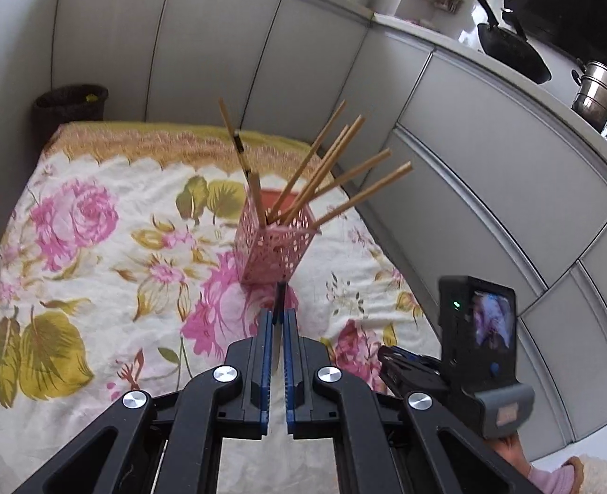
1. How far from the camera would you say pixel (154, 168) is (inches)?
17.2 in
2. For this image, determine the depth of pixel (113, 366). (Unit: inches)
8.7 in
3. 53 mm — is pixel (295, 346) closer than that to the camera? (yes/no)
no
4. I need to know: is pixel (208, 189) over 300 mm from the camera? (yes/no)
yes
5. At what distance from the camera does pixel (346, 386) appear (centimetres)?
7.5 cm
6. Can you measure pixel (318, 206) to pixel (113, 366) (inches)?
16.8 in
